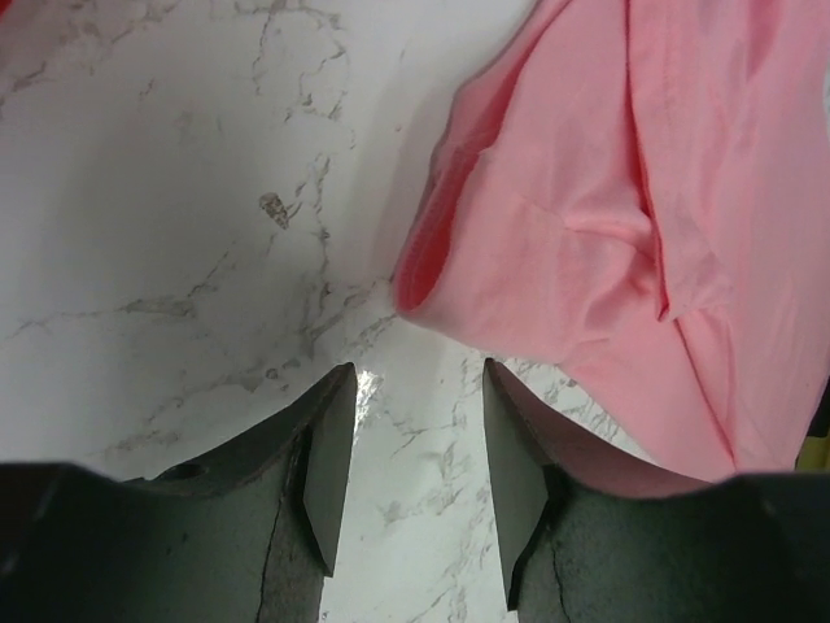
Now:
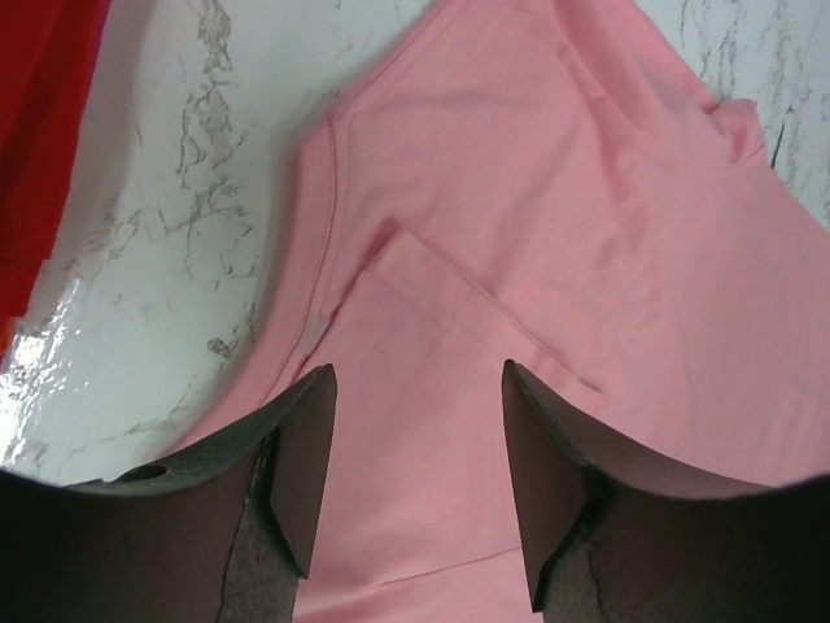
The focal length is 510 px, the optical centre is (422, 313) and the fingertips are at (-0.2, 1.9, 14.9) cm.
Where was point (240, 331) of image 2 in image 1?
[305, 193]
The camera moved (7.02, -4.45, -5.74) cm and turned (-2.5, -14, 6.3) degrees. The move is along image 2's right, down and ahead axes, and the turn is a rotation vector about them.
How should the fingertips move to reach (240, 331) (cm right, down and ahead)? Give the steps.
In image 1: (305, 193)
Lens distortion: small
Without the rotation = (305, 193) rotated by (2.5, 14, -6.3) degrees = (417, 180)
Parallax in x = 417 - 240 = 177 px
Pixels from centre = 417 - 422 = -5 px
Depth = (focal length * move right - pixels from centre * move ahead) / parallax = (510 * 7.02 - (-5) * (-5.74)) / 177 = (3580.2 - 28.7) / 177 = 3551.5 / 177 = 20.1 cm
Right of the camera = (x - centre x) * depth / focal length = (240 - 422) * 20.1 / 510 = -7.2 cm
Down from the camera = (y - centre y) * depth / focal length = (331 - 313) * 20.1 / 510 = 0.7 cm
From the fingertips = (right, down, depth) - fingertips = (-7.2, 0.7, 20.1) - (-0.2, 1.9, 14.9) = (-7.0, -1.2, 5.2) cm
If I closed now, would that point be between the fingertips? no
